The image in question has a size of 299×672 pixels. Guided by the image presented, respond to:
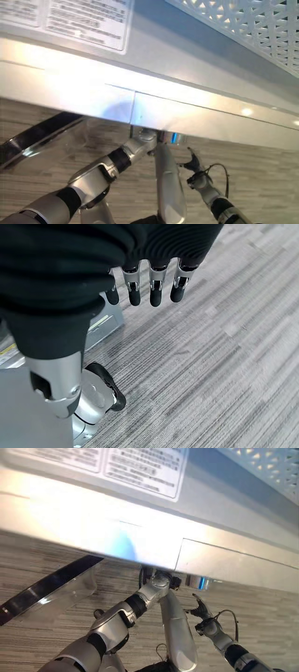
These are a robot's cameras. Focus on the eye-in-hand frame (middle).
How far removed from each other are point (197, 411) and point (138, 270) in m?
0.524

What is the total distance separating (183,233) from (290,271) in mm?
1154

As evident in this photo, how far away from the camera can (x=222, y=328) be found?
24.81 inches

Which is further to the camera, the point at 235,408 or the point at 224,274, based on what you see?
the point at 224,274

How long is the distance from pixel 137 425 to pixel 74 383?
48.5cm

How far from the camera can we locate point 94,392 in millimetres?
289

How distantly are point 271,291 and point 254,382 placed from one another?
1.601 feet

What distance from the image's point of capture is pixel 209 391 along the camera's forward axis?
541 mm

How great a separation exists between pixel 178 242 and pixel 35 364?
8.6cm

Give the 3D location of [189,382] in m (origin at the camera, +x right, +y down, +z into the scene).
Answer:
(0.172, 0.148, 0.544)

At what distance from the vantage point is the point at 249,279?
74.3 centimetres

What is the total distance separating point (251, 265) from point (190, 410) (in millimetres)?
821

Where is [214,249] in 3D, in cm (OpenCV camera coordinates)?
(39.1, -51.0, 80.1)

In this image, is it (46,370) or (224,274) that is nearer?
(46,370)

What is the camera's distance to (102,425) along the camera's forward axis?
1.570ft

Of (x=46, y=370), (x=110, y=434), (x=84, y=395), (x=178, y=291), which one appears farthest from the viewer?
(x=110, y=434)

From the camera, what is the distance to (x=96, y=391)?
0.302 meters

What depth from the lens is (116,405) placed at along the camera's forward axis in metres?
0.467

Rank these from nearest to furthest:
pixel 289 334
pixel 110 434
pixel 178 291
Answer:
pixel 178 291, pixel 110 434, pixel 289 334

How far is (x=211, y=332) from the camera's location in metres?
0.619

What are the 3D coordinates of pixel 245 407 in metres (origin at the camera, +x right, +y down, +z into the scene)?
(0.373, 0.234, 0.531)

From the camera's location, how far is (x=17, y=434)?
0.567 ft

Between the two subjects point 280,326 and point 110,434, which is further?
point 280,326
